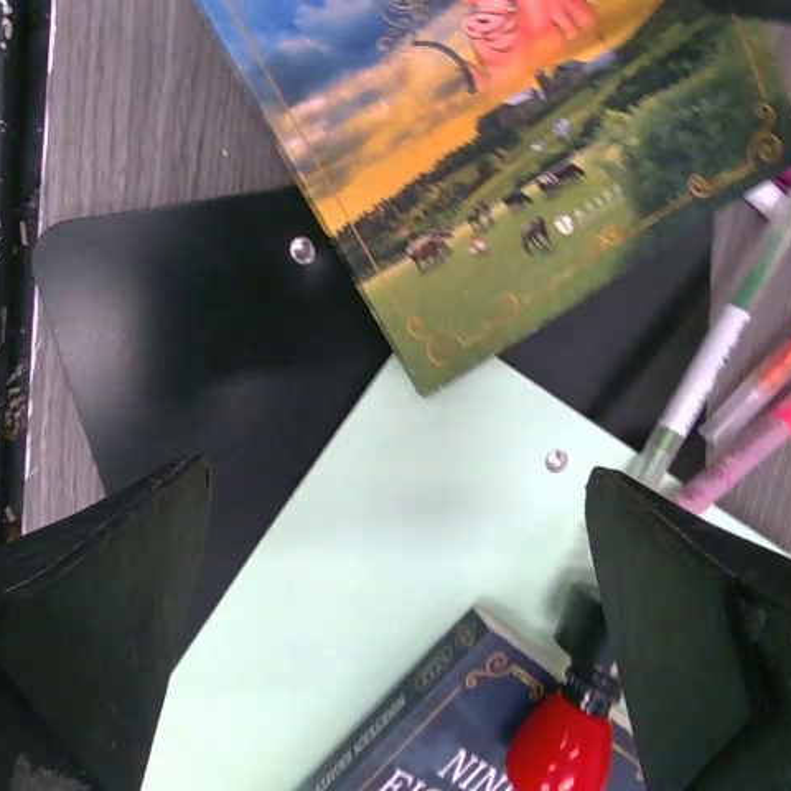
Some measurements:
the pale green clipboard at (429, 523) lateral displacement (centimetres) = right 1
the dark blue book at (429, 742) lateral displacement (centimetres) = right 1
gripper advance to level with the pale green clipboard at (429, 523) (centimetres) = 4
